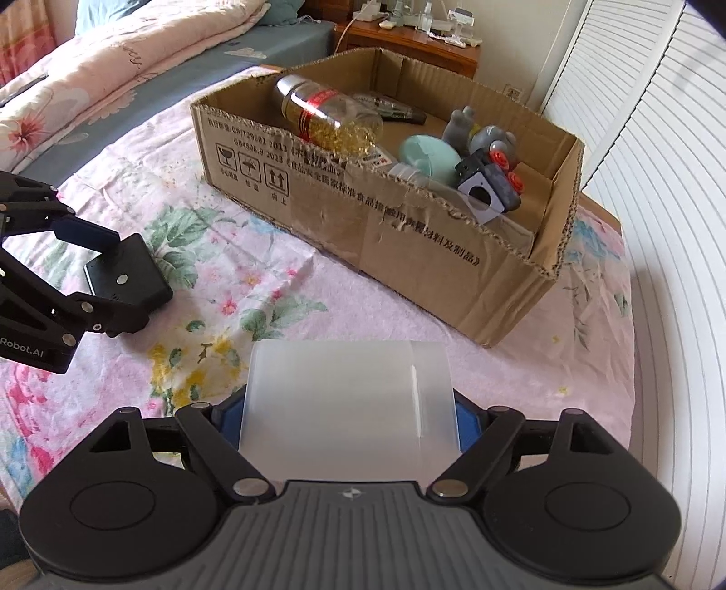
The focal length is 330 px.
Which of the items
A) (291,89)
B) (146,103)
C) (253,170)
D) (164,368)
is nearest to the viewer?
(164,368)

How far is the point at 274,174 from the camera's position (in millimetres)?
190

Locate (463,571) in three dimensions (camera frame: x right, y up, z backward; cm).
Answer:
(1.6, -3.7, -3.6)

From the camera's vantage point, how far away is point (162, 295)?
7.14 inches

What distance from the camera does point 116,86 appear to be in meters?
0.486

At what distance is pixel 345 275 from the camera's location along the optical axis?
212 millimetres

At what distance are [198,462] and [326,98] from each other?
232mm

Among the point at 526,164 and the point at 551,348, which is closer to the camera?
the point at 551,348

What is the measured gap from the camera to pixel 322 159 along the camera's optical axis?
6.41 inches

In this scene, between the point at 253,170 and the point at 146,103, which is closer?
the point at 253,170

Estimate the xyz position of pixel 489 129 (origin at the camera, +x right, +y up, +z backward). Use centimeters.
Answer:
(12.2, 16.2, -25.1)

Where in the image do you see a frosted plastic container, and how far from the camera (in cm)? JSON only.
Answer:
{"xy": [349, 400], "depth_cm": 11.3}

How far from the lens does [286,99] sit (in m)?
0.223

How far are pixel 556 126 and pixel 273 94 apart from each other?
0.901ft

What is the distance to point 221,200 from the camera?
24.2 centimetres

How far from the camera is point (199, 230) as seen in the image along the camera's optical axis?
22.2cm

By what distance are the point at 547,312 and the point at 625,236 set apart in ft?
1.267

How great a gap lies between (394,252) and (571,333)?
15.3cm
